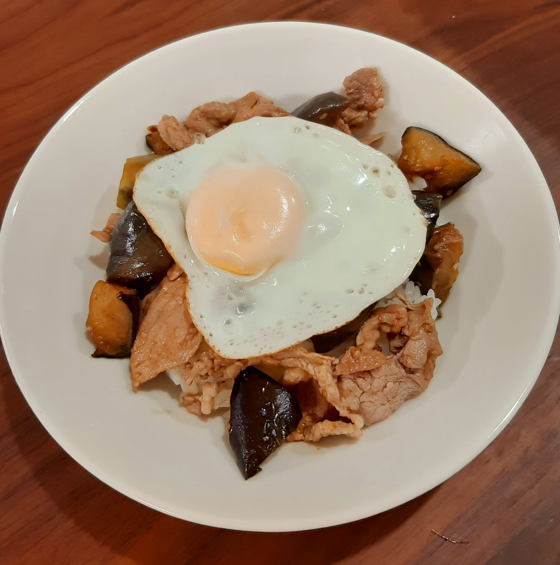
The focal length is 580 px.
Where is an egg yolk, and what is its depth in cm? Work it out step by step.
Pixel: (245, 220)
Opposite edges: (187, 233), (303, 205)
Size in the image = sqrt((303 - 187)^2 + (233 - 205)^2) = 119 px
Actual size ≈ 4.7 cm
Distance from the camera = focal length * actual size / size in the image = 580 * 4.7 / 119 = 22.9 cm
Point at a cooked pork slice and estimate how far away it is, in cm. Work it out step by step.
Pixel: (214, 119)
Opposite edges: (161, 135), (273, 102)
Size in the image = sqrt((273 - 161)^2 + (135 - 102)^2) = 117 px
Actual size ≈ 4.9 cm
Distance from the camera = focal length * actual size / size in the image = 580 * 4.9 / 117 = 24.3 cm
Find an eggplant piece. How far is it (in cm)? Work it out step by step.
Pixel: (259, 418)
Opposite edges: (251, 476), (264, 373)
Size in the image = sqrt((264 - 251)^2 + (476 - 373)^2) = 104 px
Actual size ≈ 3.9 cm
Distance from the camera = focal length * actual size / size in the image = 580 * 3.9 / 104 = 21.8 cm
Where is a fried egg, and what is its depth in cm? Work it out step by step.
Pixel: (280, 229)
Opposite edges: (147, 220), (423, 238)
Size in the image = sqrt((423 - 147)^2 + (238 - 220)^2) = 277 px
Actual size ≈ 11.1 cm
Distance from the camera = focal length * actual size / size in the image = 580 * 11.1 / 277 = 23.2 cm
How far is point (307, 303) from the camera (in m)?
0.23
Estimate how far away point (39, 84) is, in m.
0.30
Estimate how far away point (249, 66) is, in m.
0.25
